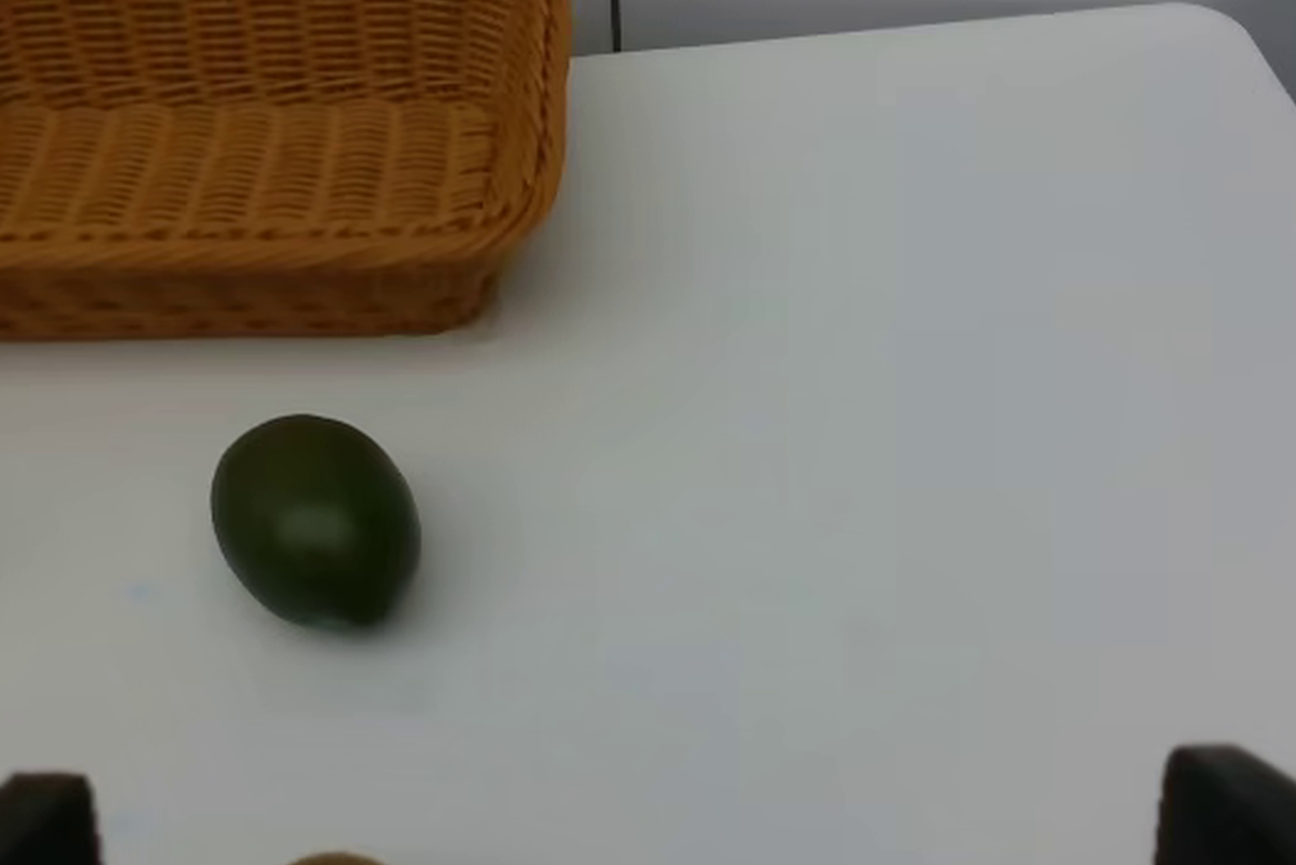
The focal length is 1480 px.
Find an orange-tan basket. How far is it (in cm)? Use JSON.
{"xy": [245, 141], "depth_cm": 65.4}
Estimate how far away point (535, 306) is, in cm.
56.9
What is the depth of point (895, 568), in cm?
47.2
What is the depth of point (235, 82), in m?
0.67
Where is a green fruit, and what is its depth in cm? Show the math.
Position in the image: (311, 503)
Endpoints: (316, 417), (316, 624)
Size in pixels = 624 − 417 = 207 px
Physical size ≈ 6.3 cm
Depth = focal length × physical size / size in pixels = 1480 × 6.3 / 207 = 45.0 cm
